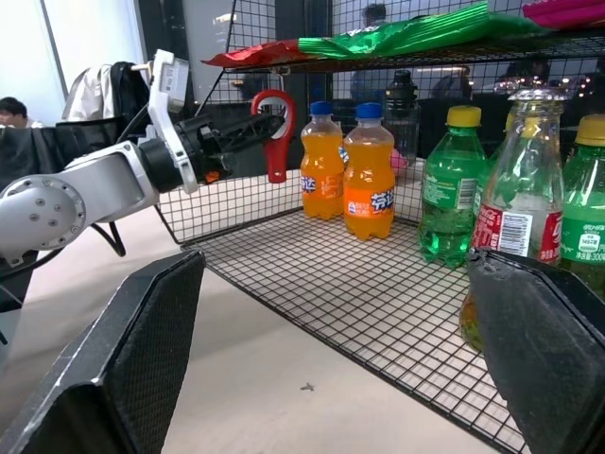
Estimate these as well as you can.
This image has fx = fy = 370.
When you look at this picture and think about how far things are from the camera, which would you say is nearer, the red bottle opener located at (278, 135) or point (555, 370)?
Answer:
point (555, 370)
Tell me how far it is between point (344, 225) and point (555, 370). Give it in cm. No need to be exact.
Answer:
45 centimetres
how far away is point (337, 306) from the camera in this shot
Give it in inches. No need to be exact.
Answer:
13 inches
